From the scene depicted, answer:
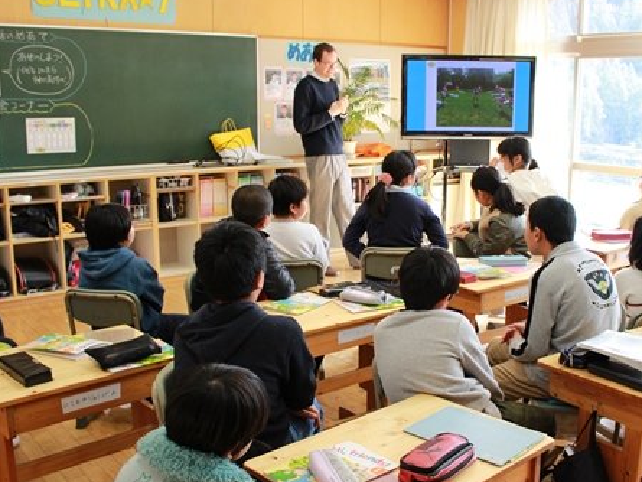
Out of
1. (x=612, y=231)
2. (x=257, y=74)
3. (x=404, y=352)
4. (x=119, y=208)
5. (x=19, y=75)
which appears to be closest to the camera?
(x=404, y=352)

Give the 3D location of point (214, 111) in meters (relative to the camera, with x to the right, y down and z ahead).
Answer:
(-0.94, -1.14, 7.07)

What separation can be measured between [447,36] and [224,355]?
23.7 ft

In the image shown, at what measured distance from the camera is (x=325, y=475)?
1833 millimetres

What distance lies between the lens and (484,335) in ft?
14.9

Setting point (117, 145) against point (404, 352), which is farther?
point (117, 145)

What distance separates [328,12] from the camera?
7740 millimetres

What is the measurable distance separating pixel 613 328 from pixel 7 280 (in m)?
4.55

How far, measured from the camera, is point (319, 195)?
6.92 m

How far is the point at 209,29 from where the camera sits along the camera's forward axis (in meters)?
7.01

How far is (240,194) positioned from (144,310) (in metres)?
0.69

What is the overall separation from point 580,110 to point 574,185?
2.54 feet

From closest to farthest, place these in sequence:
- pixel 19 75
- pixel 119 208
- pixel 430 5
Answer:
pixel 119 208
pixel 19 75
pixel 430 5

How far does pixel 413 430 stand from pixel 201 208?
16.0 feet

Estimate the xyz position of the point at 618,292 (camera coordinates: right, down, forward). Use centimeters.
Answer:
(124, 21, 322)

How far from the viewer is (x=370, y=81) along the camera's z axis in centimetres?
815

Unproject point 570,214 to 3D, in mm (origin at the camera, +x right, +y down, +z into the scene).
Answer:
(959, -103, 2984)

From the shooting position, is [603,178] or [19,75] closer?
[19,75]

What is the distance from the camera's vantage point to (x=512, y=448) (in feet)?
6.67

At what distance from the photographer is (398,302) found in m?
3.35

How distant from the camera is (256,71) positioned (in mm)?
7251

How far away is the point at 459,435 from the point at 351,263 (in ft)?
14.5

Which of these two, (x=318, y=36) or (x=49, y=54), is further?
(x=318, y=36)
